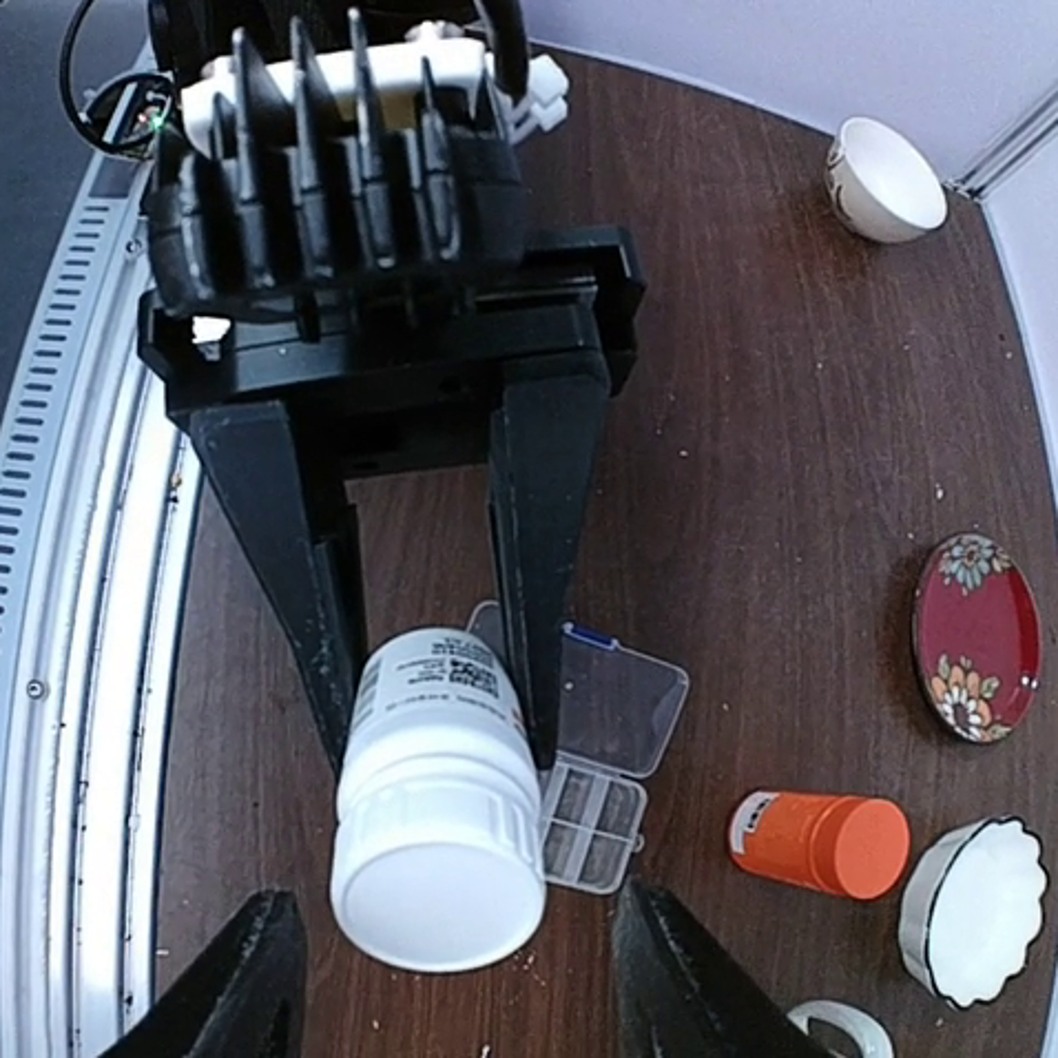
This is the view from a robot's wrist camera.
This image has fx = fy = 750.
Using pixel coordinates with the origin at the top-left corner, does the orange bottle near column 844, row 846 have a larger x value than the white bottle near column 434, row 879?
yes

After a horizontal flip of the picture, would the white bottle near column 434, row 879 sit further to the left or right than the orange bottle near column 844, row 846?
right

If an editor dragged the two together until they overlapped, respecting occlusion by depth, which of the orange bottle near column 844, row 846 or the white bottle near column 434, row 879 would stay fully visible?
the white bottle

